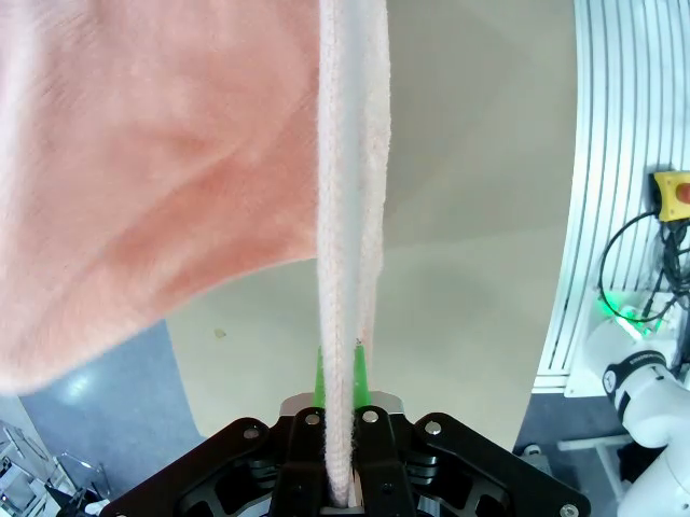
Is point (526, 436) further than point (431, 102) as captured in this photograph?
Yes

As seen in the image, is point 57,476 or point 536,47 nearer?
point 536,47

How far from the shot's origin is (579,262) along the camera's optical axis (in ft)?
1.963

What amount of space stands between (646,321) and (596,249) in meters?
0.169

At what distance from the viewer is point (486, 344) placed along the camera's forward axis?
1.731ft

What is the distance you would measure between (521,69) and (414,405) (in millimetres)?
504

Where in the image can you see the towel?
(347, 269)

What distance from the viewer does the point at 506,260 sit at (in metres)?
0.480

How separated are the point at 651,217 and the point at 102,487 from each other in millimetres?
3930

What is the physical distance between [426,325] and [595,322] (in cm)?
36.8

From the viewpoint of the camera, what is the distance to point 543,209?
0.448m

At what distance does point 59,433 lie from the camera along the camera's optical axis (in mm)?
2431

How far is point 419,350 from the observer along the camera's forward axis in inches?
21.56

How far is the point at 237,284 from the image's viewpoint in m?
0.558

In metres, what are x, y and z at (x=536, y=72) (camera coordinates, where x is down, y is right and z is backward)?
(-0.229, 0.230, -0.390)

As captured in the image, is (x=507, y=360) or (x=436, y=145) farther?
(x=507, y=360)

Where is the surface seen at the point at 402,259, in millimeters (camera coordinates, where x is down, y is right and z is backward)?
(-7, 76, -502)

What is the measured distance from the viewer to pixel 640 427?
421mm
